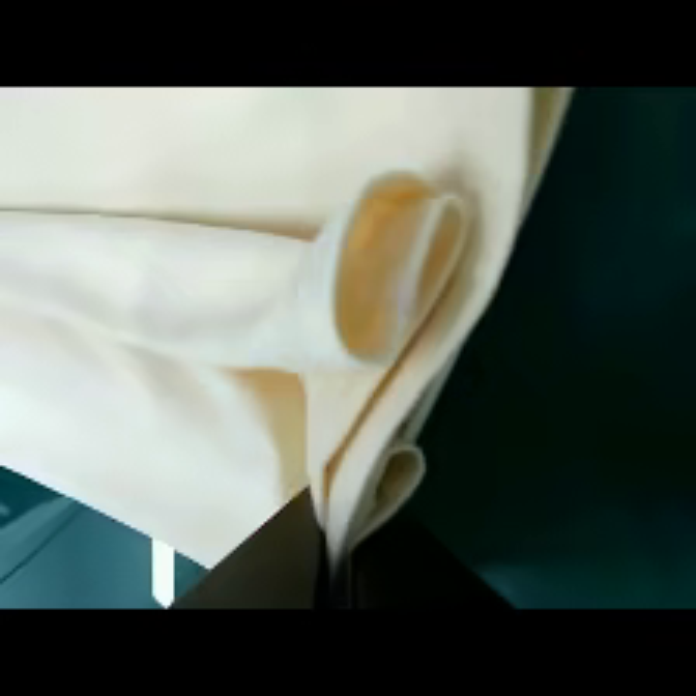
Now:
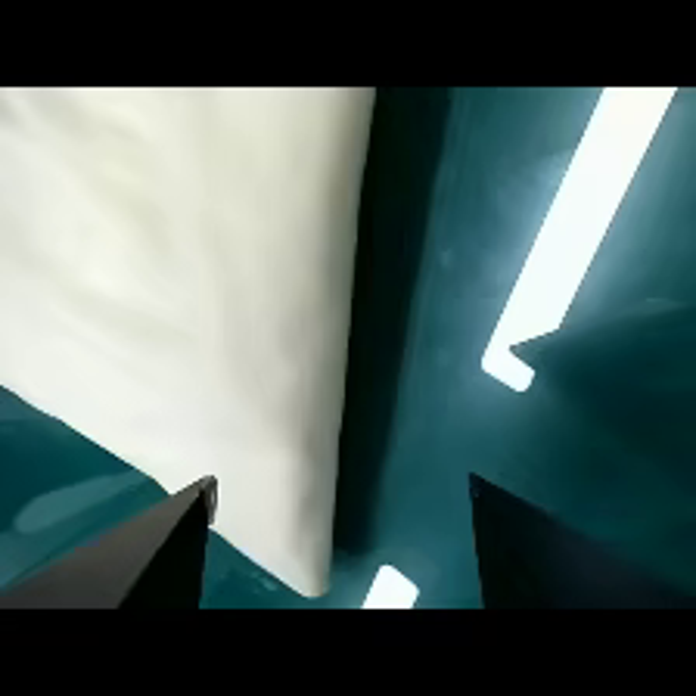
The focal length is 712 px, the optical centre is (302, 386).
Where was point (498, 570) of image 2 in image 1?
on the gripper
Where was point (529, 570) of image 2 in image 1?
on the gripper
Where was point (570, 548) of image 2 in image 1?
on the gripper
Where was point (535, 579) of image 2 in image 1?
on the gripper
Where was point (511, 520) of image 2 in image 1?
on the gripper
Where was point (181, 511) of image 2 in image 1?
on the gripper
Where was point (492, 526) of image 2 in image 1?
on the gripper
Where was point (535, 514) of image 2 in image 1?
on the gripper
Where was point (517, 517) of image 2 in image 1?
on the gripper
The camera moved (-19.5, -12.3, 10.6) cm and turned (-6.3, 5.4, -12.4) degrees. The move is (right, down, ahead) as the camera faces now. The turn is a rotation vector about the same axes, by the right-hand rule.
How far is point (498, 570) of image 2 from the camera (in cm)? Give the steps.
In image 1: it moves with the camera, so can't triangulate
Depth ≈ 14.9 cm
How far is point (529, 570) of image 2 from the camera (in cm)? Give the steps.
In image 1: it moves with the camera, so can't triangulate
Depth ≈ 13.2 cm
